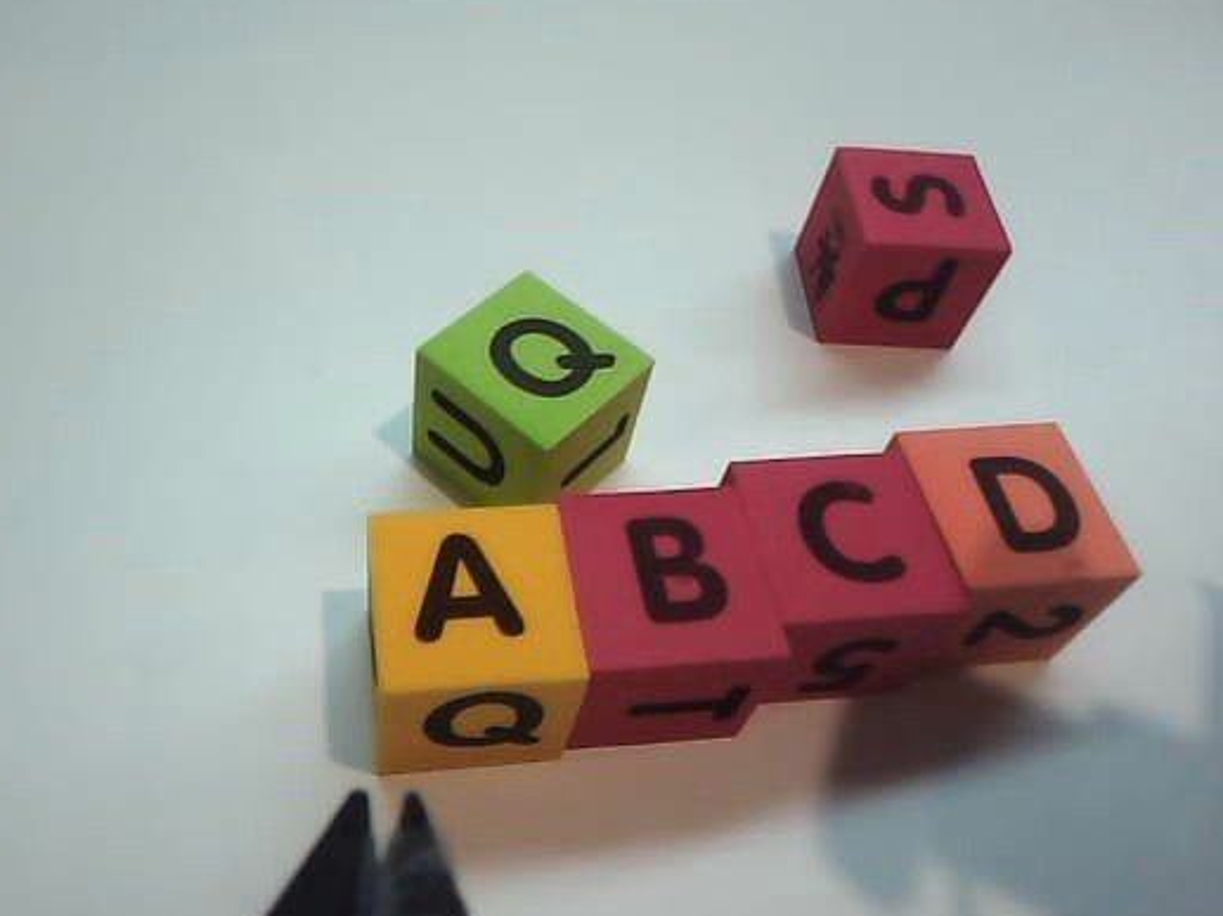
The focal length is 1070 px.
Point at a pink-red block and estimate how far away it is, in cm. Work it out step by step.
Pixel: (904, 247)
Edges: (798, 242), (1008, 254)
Span in the image = sqrt((1008 - 798)^2 + (254 - 242)^2) = 210 px
Physical span ≈ 7.5 cm
Distance from the camera = focal length * physical span / span in the image = 1070 * 7.5 / 210 = 38.2 cm
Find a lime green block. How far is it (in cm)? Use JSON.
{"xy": [526, 389], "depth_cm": 30.6}
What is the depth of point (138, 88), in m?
0.46
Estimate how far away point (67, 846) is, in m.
0.27
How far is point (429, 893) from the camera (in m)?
0.08
